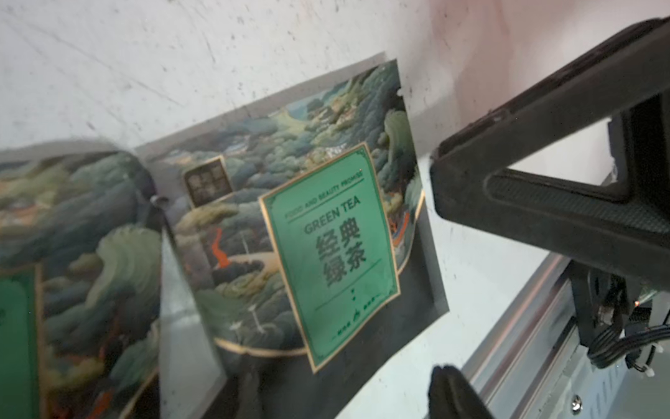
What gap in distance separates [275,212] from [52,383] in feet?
0.177

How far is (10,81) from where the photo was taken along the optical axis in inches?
2.87

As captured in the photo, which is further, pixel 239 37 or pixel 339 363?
pixel 339 363

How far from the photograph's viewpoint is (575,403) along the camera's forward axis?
245 millimetres

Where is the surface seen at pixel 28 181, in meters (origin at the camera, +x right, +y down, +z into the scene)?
(-0.052, -0.005, 0.072)

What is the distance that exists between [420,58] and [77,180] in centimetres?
10.9

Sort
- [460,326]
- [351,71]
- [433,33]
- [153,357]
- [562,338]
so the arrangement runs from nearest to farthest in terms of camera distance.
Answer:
[153,357] < [351,71] < [433,33] < [460,326] < [562,338]

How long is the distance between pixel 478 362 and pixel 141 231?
0.499ft

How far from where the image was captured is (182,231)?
0.096 m

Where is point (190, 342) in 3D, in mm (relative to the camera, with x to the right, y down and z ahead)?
(-34, 28, 103)

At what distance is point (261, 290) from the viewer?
0.110m

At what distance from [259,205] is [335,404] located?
6.5cm

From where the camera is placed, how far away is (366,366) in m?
0.140

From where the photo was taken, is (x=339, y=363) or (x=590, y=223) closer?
(x=590, y=223)

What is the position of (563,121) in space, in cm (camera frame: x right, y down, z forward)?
(5.6, -2.1, 10.0)

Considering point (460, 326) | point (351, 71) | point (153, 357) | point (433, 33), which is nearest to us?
point (153, 357)

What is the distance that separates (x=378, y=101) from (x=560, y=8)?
0.144 metres

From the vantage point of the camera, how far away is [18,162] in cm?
7.2

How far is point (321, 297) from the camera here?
121mm

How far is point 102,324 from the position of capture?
8.6cm

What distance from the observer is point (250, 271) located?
10.8 centimetres

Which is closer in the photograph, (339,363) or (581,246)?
(581,246)

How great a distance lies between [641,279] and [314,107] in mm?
91
